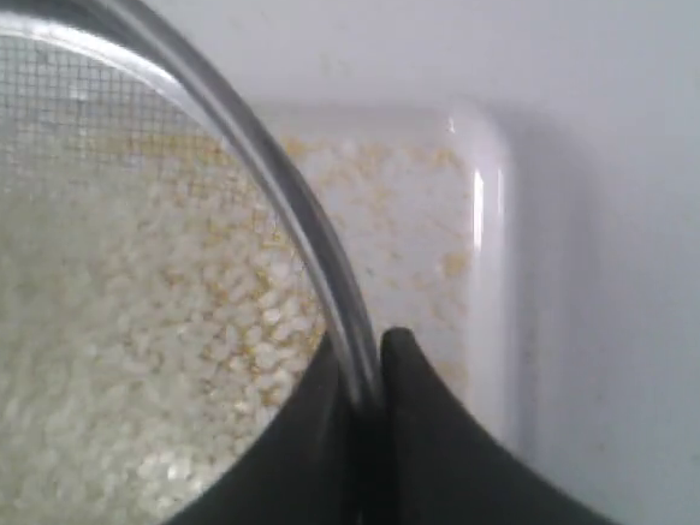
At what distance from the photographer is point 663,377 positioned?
0.694 feet

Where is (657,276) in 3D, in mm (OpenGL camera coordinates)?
(109, -5, -211)

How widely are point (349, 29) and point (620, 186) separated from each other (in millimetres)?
113

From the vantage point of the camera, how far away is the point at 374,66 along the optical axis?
0.21 metres

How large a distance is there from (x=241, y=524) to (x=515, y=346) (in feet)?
0.55

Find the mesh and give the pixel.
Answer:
[81,344]

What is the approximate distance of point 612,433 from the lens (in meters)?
0.21

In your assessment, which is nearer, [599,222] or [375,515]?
[375,515]

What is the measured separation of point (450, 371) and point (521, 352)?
1.04 inches

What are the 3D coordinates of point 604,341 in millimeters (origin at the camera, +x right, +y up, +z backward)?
(91, -28, -213)

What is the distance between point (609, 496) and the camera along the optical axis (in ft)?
0.70

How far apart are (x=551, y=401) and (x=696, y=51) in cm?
13.4

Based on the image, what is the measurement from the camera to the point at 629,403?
0.21m

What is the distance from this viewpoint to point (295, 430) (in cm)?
8.7

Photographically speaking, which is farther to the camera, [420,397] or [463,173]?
[463,173]

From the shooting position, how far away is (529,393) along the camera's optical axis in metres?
0.22

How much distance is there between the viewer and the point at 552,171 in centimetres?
21.3
